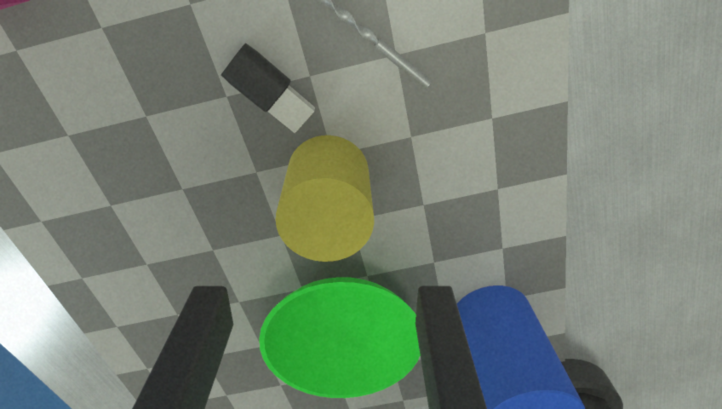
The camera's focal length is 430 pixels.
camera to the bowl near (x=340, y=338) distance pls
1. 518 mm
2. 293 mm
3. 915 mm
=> 2
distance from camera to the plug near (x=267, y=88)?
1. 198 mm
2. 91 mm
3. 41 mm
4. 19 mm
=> 1
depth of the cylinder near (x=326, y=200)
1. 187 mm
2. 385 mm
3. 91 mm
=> 1
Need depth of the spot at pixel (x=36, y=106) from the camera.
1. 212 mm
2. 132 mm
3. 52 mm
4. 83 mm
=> 1
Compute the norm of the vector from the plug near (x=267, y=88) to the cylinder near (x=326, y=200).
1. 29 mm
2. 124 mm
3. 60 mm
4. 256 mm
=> 3
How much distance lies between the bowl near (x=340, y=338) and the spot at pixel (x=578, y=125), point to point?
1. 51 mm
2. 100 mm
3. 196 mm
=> 3
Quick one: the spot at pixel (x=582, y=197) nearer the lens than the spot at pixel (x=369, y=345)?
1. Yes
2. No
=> 1
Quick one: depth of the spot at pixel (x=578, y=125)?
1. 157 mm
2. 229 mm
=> 2
